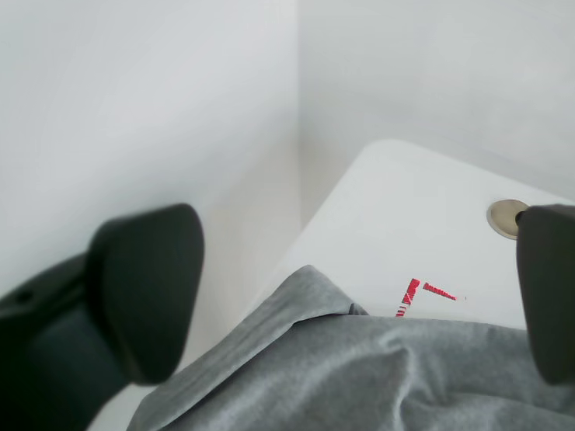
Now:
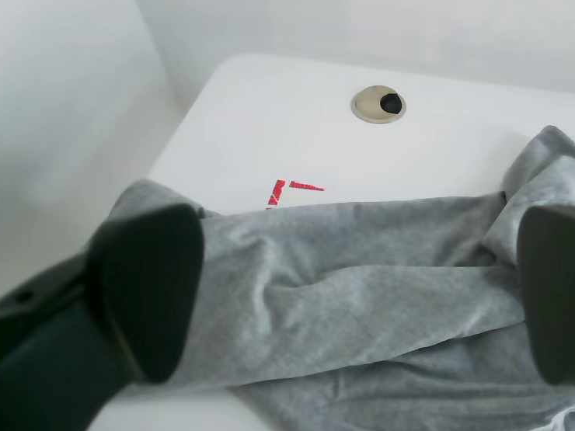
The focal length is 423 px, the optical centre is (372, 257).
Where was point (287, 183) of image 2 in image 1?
[422, 284]
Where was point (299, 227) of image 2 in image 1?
[437, 340]
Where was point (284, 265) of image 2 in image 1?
[421, 380]
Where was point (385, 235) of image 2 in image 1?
[514, 364]
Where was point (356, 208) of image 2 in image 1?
[490, 331]
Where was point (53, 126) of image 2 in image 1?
[207, 172]
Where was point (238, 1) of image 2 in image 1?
[391, 90]
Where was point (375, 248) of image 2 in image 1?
[503, 376]
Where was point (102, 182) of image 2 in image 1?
[227, 222]
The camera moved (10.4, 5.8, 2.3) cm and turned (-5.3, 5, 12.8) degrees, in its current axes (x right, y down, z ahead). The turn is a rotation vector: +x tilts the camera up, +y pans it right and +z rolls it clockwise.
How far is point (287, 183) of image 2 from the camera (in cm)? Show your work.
Match in image 1: (422, 284)
Lens distortion: small
With the camera's turn undone = (422, 284) rotated by (5.3, -5, -12.8) degrees = (385, 238)
Disparity in x = 385 - 287 = 98 px
Pixels from centre = 385 - 372 = 13 px
Depth = (focal length * move right - pixels from centre * move ahead) / disparity = (423 * 10.4 - 13 * 2.3) / 98 = (4399.2 - 29.9) / 98 = 4369.3 / 98 = 44.6 cm
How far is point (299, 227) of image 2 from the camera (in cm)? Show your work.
Match in image 1: (437, 340)
Lens distortion: small
With the camera's turn undone = (437, 340) rotated by (5.3, -5, -12.8) degrees = (411, 288)
Disparity in x = 411 - 299 = 112 px
Pixels from centre = 411 - 372 = 39 px
Depth = (focal length * move right - pixels from centre * move ahead) / disparity = (423 * 10.4 - 39 * 2.3) / 112 = (4399.2 - 89.7) / 112 = 4309.5 / 112 = 38.5 cm
